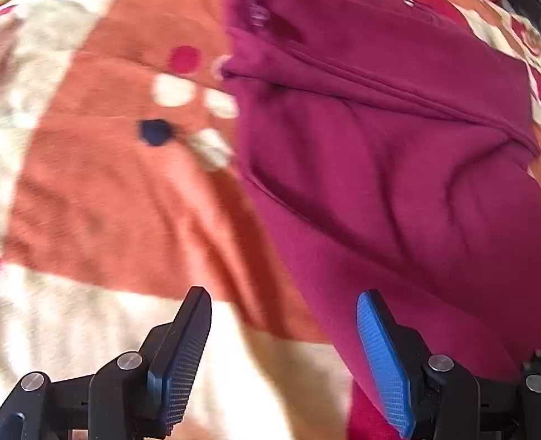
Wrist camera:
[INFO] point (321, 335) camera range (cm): 20
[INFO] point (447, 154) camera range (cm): 27
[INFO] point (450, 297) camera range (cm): 23
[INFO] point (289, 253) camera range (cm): 20
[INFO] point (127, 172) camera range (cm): 21
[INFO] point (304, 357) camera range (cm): 20
